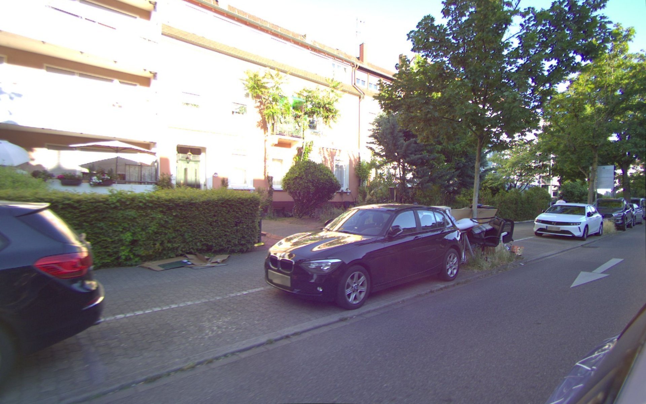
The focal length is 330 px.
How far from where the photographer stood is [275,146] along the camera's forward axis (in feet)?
60.1

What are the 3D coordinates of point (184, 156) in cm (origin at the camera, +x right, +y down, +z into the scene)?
(-648, -195, 1620)

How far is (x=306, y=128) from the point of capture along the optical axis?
1948 cm

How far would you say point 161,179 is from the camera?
14.0m

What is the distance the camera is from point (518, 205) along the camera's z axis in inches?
896

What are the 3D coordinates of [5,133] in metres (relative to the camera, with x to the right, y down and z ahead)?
(-10.72, -2.12, 11.42)

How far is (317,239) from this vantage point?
16.7 feet

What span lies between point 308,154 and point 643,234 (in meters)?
16.4

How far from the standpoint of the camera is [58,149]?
12.4 meters

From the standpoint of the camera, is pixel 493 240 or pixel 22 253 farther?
pixel 493 240

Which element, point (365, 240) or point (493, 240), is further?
point (493, 240)

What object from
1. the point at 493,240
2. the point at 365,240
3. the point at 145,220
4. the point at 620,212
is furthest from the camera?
the point at 620,212

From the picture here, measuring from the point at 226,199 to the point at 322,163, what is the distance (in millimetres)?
8712

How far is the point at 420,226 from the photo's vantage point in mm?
5994

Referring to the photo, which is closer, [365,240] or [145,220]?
[365,240]

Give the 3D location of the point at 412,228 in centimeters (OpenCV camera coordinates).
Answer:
(170, 52, 603)

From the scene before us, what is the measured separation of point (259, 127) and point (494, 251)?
1288cm

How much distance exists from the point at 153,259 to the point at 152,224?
87 cm

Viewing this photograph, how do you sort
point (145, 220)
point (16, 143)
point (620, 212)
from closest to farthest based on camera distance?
point (145, 220)
point (16, 143)
point (620, 212)

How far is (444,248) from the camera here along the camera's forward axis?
6218 millimetres

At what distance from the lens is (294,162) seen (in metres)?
19.1

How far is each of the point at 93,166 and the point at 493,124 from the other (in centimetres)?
1276

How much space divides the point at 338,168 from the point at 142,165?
1208 cm
